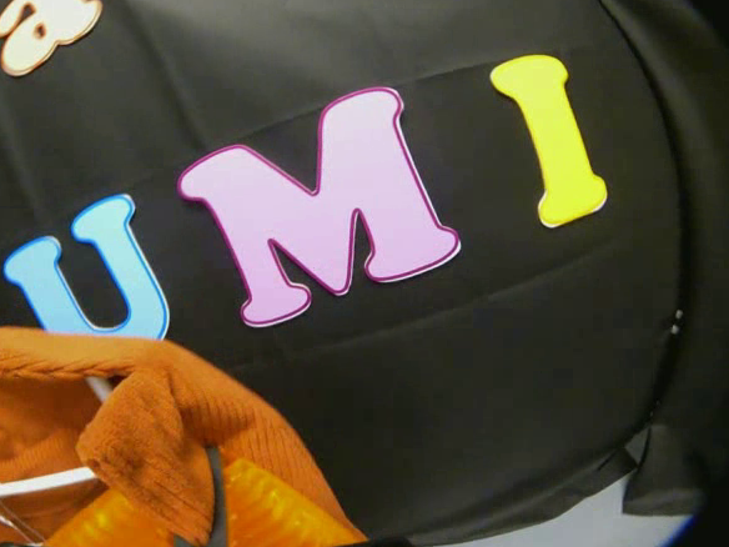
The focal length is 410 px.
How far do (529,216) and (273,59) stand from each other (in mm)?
464

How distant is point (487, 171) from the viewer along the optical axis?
57.0cm

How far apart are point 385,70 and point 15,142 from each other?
2.067 feet

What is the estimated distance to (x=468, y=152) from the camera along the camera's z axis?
560 mm

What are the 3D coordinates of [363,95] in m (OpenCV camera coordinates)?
(0.020, -0.280, 0.525)

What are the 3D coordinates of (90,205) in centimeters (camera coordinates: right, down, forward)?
(-41.5, -12.5, 50.3)

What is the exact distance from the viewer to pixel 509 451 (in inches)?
27.90

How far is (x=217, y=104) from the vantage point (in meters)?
0.504

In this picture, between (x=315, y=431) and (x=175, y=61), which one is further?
(x=315, y=431)

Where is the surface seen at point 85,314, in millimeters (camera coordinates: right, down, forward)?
(-455, 82, 541)

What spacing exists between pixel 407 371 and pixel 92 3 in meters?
0.882

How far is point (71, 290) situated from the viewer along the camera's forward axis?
1.727 ft

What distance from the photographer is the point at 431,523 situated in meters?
0.752

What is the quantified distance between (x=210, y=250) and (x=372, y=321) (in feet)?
0.879

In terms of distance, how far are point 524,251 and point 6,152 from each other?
0.891 meters

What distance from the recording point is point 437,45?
521 millimetres

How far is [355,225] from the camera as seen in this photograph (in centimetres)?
56.2

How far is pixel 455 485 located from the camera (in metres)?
0.716

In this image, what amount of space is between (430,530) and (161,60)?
46.56 inches
